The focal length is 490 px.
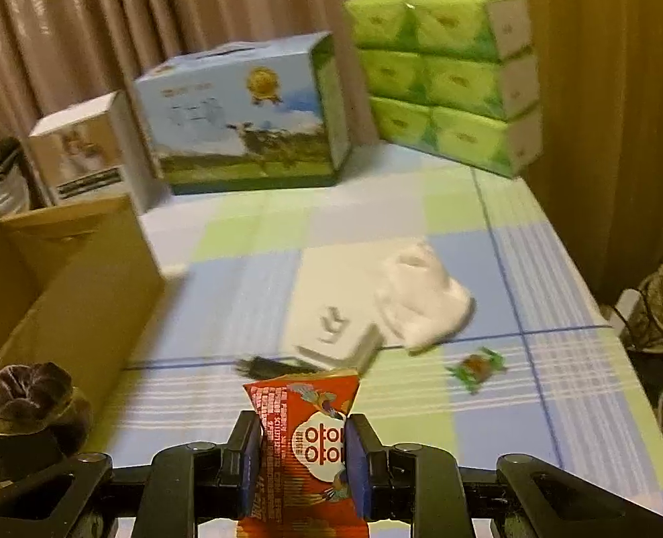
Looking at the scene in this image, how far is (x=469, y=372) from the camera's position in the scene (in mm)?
407

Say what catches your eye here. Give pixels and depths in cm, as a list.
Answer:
- plush cloth [31, 395]: 17.8 cm
- red snack packet [307, 455]: 13.4 cm

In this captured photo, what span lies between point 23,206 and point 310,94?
1383 mm

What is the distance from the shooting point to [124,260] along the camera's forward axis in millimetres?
494

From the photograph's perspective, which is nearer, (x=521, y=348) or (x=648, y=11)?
(x=521, y=348)

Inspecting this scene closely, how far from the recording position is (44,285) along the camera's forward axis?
60.2 centimetres

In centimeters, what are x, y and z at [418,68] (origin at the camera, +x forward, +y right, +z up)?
(66.8, 12.5, 28.7)

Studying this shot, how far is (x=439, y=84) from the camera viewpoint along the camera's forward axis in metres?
0.657

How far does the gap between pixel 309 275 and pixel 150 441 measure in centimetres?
25.1

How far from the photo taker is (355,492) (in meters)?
0.105

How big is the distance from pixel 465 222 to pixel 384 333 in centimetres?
20.5

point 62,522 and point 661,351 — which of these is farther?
point 661,351

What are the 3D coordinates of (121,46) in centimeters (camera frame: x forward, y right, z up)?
(141.0, -66.2, 73.4)

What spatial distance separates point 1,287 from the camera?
1.779 ft

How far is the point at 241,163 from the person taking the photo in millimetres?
723

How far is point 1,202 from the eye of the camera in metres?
1.420

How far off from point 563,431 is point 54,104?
179.8 centimetres

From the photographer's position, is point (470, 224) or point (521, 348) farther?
point (470, 224)
